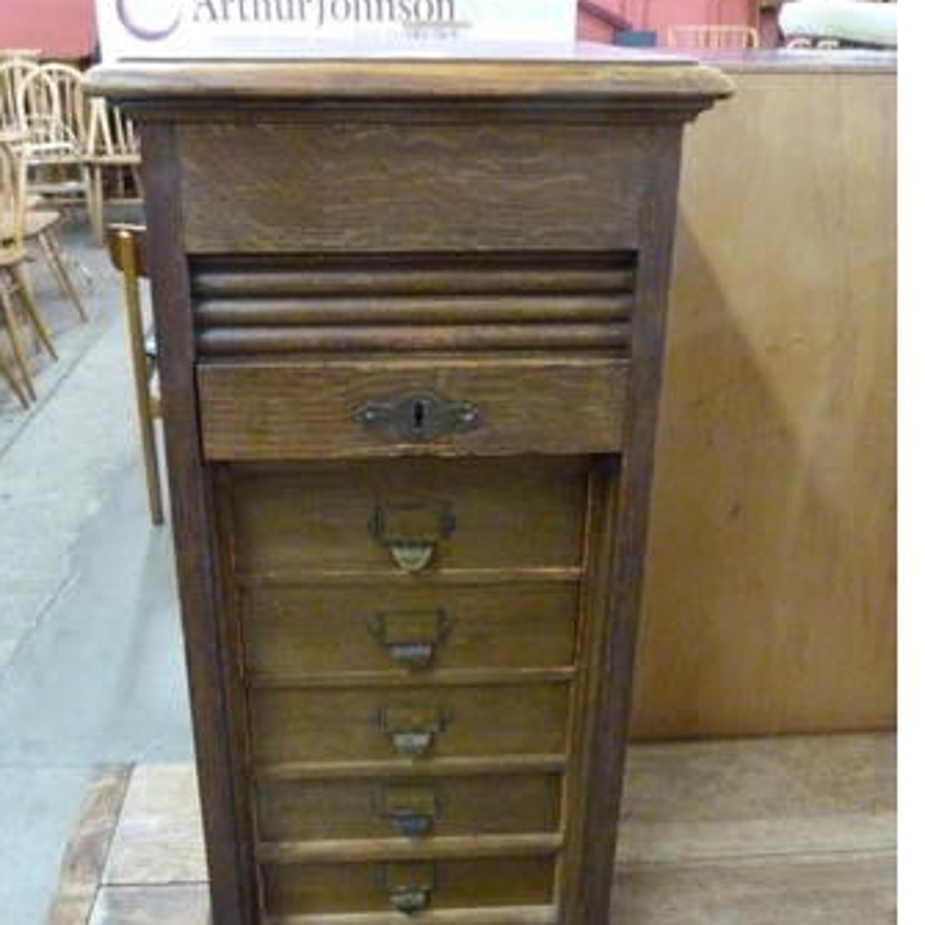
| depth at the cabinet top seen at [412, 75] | 91.5 cm. |
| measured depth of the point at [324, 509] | 103.9 cm. |
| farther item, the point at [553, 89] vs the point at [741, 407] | The point at [741, 407]. |
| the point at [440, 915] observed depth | 116.2 cm. |
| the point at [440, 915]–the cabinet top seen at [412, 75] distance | 68.2 cm. |
